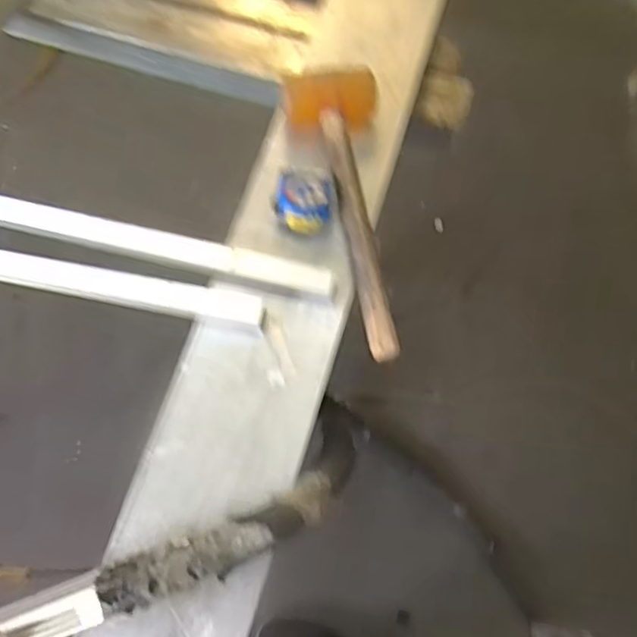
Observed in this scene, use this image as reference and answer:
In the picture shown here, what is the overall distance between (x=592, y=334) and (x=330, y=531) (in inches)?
28.15

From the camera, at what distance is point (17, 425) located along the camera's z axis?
4.269 ft

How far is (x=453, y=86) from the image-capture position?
81.3 cm

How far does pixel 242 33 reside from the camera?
0.861 metres

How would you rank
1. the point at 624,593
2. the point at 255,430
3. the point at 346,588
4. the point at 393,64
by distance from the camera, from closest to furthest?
the point at 255,430 < the point at 393,64 < the point at 346,588 < the point at 624,593

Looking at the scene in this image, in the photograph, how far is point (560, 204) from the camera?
1381 mm

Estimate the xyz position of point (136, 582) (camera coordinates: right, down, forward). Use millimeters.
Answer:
(-153, 222, 507)

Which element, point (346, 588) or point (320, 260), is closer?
point (320, 260)

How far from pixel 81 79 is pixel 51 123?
0.422 feet

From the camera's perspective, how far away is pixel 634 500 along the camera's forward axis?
4.099ft

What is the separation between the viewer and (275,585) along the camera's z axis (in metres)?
1.106

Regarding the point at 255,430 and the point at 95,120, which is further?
the point at 95,120

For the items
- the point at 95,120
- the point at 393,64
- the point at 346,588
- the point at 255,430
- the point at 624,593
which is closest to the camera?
the point at 255,430

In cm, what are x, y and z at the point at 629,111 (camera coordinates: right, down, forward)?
(77.6, -51.8, 151.1)

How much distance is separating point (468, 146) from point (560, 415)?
643mm

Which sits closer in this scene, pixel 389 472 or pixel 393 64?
pixel 393 64

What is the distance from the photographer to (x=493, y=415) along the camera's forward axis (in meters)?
1.305

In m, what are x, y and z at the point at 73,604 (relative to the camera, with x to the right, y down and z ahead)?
(-0.205, 0.240, 0.506)

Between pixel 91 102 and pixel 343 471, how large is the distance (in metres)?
1.184

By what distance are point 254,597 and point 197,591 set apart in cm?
5.2

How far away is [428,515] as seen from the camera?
1136mm

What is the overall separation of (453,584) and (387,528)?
15.7 centimetres

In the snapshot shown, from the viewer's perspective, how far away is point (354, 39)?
785 mm
